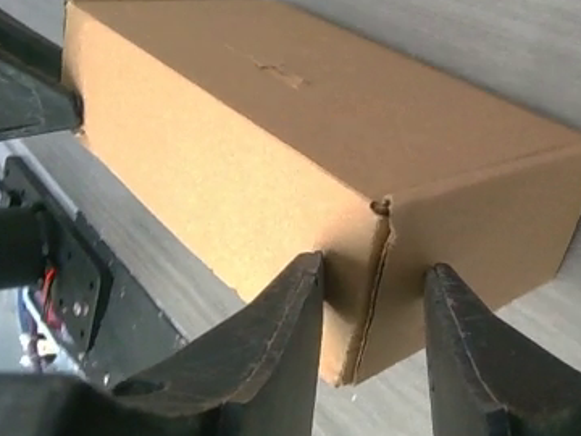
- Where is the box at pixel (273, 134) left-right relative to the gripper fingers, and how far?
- Left: 2.4 cm
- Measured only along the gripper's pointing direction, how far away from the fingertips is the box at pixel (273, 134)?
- ~2.6 cm
